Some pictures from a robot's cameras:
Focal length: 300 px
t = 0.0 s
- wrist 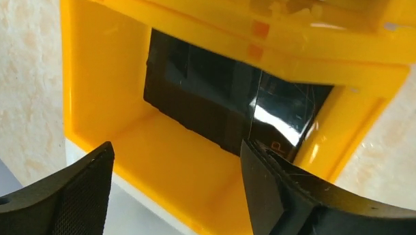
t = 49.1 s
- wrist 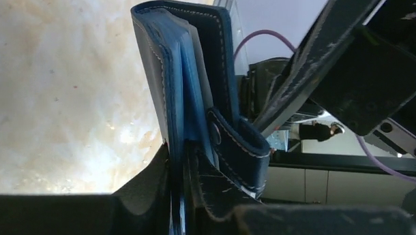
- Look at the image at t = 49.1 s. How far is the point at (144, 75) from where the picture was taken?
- The photo places the point at (144, 75) at a depth of 11.2 inches.
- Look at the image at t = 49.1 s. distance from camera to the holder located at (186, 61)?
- The range from the camera to the holder located at (186, 61) is 3.9 inches.
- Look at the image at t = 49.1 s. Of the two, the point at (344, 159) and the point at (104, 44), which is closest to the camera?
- The point at (344, 159) and the point at (104, 44) differ in depth, and the closer of them is the point at (104, 44).
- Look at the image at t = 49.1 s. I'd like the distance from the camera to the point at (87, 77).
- From where the picture was taken, the point at (87, 77) is about 8.2 inches away.
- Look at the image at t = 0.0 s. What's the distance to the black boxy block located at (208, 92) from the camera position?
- In camera coordinates, the black boxy block located at (208, 92) has a depth of 8.7 inches.
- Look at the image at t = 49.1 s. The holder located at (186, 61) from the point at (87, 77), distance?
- The segment joining the holder located at (186, 61) and the point at (87, 77) has a length of 5.4 inches.
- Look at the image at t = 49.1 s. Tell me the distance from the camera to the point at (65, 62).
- Relative to the camera, the point at (65, 62) sits at a depth of 7.3 inches.
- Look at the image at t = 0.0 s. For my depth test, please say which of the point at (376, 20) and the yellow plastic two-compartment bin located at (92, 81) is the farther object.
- Between the point at (376, 20) and the yellow plastic two-compartment bin located at (92, 81), the more distant from the lens is the yellow plastic two-compartment bin located at (92, 81).
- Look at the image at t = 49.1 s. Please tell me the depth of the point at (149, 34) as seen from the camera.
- Looking through the camera, the point at (149, 34) is about 4.0 inches away.
